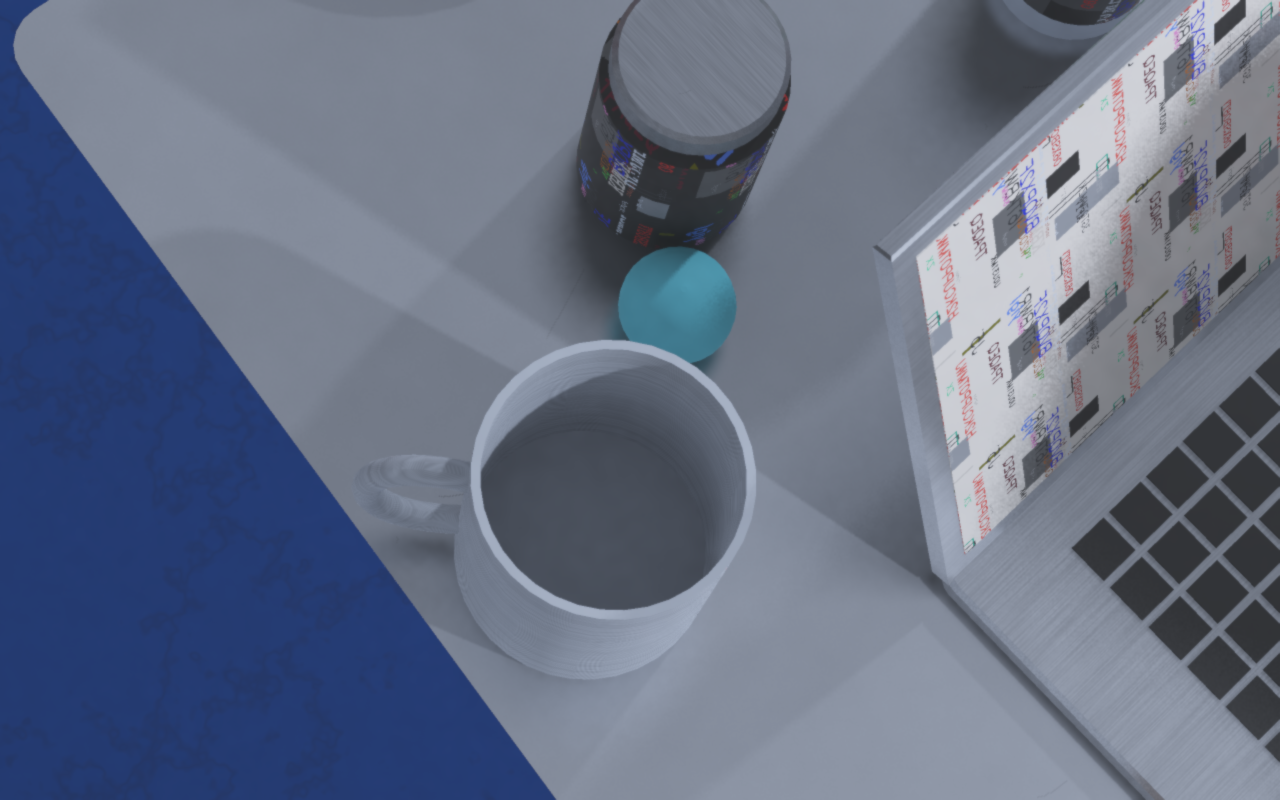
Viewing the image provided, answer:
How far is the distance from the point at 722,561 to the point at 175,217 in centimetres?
25.5

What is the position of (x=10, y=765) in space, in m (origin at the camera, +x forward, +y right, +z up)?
(1.942, -0.374, -0.217)

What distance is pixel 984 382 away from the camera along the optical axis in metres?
1.050

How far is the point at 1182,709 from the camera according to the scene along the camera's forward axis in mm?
1129

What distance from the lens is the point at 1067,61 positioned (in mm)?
1198

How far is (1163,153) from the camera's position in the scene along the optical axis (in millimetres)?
1041

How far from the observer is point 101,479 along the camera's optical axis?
1990 millimetres

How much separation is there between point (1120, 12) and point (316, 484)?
3.024 feet

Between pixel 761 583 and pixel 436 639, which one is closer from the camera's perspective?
pixel 761 583

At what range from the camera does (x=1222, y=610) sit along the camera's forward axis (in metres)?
1.139

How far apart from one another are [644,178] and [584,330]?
0.270 ft

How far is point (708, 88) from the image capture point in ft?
3.469

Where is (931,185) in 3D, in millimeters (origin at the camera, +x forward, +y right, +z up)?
(1180, 105, 77)

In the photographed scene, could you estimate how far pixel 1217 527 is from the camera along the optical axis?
3.760ft

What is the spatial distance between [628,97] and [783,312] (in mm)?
138

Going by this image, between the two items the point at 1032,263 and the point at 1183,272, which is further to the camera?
the point at 1183,272
